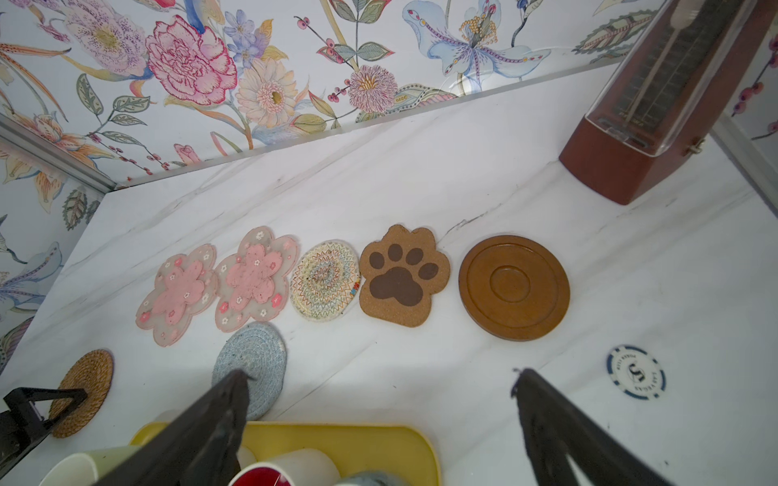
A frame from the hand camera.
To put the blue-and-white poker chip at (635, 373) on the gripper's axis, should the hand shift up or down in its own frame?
Down.
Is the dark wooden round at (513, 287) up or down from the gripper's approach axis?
Down.
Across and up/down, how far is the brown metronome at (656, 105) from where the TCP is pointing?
Right by 254 mm; up by 70 mm.
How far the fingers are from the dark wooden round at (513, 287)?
Roughly 249 mm.
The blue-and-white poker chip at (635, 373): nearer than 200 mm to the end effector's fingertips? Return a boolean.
False
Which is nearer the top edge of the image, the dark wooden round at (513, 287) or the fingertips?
The dark wooden round at (513, 287).
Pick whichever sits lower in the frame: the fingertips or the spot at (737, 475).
The spot at (737, 475).
